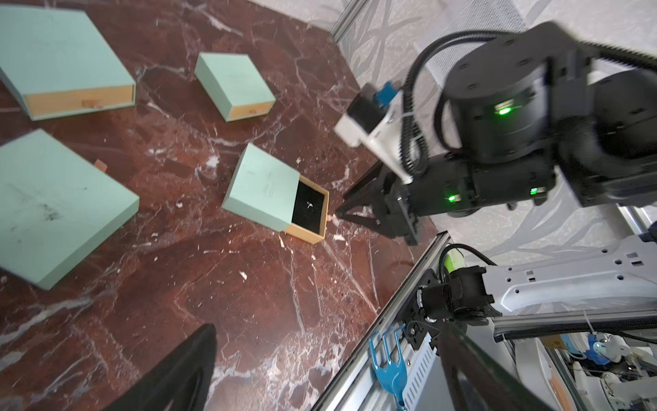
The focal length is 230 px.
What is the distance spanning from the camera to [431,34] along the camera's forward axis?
2.063ft

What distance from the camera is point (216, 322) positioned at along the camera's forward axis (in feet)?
0.860

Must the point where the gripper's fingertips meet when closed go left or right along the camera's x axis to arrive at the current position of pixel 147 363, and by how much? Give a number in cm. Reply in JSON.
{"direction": "left", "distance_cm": 16.8}

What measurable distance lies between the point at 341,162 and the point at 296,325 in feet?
1.095

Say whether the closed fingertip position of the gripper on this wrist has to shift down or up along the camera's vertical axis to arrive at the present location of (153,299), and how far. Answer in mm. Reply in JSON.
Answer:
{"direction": "down", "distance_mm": 41}

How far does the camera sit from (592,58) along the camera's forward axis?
0.125 meters

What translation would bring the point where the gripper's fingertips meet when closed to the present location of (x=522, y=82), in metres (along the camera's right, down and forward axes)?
(0.112, -0.116, 0.037)

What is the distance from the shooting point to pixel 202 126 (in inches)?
13.56

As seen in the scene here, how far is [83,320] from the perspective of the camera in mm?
201

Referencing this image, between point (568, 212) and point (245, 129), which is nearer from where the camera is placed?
point (245, 129)

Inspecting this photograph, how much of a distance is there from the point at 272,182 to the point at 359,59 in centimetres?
65.3

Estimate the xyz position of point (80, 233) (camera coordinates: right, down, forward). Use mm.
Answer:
(-209, 23, 194)

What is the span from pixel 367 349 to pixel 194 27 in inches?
23.46

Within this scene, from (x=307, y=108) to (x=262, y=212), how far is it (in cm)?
30.2

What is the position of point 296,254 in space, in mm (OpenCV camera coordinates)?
(-48, 74, 363)

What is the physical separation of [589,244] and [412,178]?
0.646m

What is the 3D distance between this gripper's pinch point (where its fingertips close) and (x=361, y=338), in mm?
330

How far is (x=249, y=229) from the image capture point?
12.96 inches

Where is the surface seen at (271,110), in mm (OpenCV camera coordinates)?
(-109, -174, 451)

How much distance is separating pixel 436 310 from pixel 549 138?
0.396 meters

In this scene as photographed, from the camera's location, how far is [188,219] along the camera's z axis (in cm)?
28.4

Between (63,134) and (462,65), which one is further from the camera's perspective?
(63,134)

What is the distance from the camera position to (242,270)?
30.2cm

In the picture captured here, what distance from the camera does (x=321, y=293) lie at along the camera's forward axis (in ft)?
1.197

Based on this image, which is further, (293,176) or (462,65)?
(293,176)

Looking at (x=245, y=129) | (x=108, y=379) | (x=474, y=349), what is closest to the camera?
(x=474, y=349)

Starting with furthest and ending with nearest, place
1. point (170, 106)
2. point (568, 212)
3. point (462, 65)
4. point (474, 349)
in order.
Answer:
point (568, 212)
point (170, 106)
point (462, 65)
point (474, 349)
